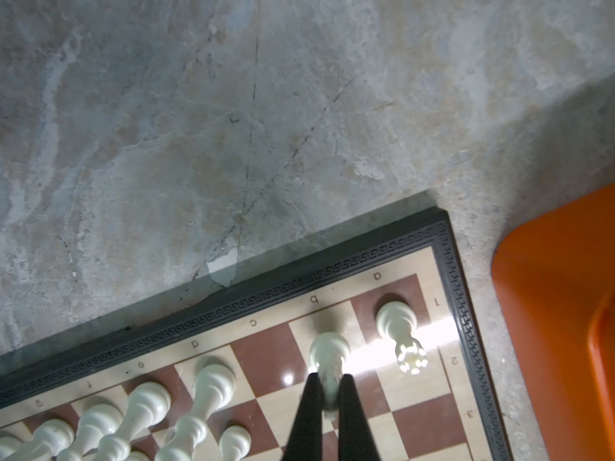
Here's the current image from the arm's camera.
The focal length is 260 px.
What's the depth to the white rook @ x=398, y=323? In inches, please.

4.1in

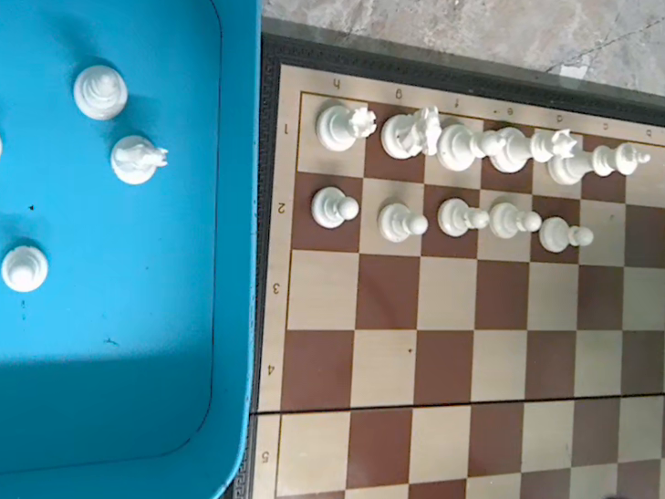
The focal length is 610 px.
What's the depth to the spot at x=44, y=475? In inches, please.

9.0in

